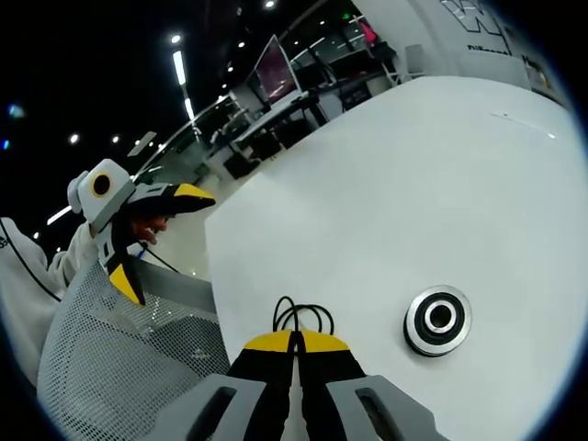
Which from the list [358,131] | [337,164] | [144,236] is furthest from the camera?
[358,131]

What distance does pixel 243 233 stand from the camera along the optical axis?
29.9 cm

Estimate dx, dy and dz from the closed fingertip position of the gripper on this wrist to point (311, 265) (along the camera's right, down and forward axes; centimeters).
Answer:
(1.1, -3.1, 5.6)

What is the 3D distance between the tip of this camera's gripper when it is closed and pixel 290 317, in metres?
0.030

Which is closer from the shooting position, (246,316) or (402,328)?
(402,328)

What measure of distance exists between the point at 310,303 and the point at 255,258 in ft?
0.346

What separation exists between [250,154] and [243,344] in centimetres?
392.7

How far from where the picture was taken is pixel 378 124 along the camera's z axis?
338 millimetres

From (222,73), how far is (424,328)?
525.1 cm

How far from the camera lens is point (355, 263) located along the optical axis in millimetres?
158

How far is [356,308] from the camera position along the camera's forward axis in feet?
0.427

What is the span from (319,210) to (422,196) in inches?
4.83

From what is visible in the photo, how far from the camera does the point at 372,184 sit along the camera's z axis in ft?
0.712

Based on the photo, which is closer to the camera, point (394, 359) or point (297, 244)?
point (394, 359)

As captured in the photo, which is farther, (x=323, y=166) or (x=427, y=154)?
(x=323, y=166)

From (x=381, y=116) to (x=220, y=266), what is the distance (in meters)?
0.464

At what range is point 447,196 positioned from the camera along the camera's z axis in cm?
14.4

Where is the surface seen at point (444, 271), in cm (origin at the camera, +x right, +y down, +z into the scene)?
(10.6, 2.8, 10.8)

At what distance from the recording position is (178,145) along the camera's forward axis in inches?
159.11

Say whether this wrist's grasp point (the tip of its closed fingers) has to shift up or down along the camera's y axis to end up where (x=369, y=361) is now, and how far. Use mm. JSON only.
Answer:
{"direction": "down", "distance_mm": 20}

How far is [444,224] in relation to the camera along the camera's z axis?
0.428ft

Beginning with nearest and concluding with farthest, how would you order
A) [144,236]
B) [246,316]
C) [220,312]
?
[246,316], [220,312], [144,236]

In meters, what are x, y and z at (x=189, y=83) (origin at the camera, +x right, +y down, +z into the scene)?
(-2.222, -3.130, 2.667)

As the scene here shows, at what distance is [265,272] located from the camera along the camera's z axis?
8.24 inches

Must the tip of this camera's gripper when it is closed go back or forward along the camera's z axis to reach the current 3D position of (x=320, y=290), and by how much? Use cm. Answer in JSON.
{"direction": "forward", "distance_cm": 3.2}

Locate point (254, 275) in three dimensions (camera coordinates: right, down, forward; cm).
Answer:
(-4.7, 4.8, 21.5)

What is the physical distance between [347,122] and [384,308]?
47.2 centimetres
